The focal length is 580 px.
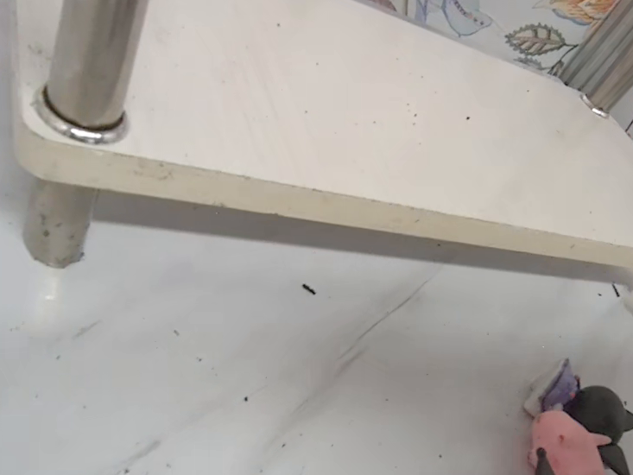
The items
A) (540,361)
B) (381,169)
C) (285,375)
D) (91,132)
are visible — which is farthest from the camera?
(540,361)

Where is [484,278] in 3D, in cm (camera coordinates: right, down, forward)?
(11.3, 2.8, 39.7)

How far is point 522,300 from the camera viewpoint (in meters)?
0.402

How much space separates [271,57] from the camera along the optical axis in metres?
0.306

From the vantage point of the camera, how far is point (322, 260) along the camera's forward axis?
325 millimetres

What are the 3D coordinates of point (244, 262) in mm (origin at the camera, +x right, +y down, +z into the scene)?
(-37, 13, 293)

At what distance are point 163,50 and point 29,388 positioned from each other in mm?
142

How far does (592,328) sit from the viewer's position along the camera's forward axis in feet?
1.390

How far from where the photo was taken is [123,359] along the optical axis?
223mm

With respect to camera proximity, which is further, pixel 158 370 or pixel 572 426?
pixel 572 426

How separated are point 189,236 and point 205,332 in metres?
0.055

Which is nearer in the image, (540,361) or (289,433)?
(289,433)

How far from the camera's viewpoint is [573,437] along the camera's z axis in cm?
27.9

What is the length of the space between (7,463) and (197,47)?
0.182 m

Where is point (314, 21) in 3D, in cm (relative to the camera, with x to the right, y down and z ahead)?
(-0.2, -11.7, 36.2)

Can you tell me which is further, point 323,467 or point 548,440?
point 548,440

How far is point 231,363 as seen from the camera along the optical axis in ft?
0.809

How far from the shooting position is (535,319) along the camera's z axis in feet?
1.296

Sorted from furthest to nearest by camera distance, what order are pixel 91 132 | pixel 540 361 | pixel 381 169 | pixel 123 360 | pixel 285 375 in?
pixel 540 361
pixel 381 169
pixel 285 375
pixel 123 360
pixel 91 132

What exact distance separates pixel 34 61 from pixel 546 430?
27.4cm

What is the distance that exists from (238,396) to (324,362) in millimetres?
52

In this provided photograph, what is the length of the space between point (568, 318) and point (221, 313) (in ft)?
0.889

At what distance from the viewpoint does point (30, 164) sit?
0.195m
